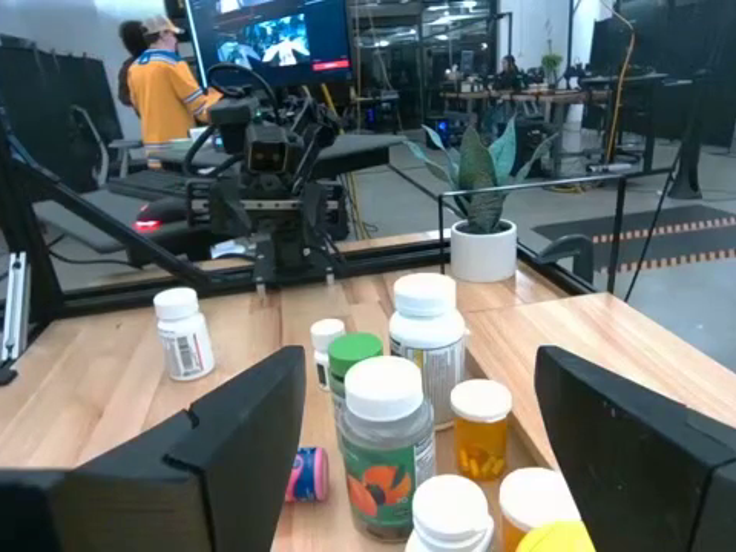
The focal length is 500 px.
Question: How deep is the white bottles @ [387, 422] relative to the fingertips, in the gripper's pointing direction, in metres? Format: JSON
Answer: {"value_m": 0.156}

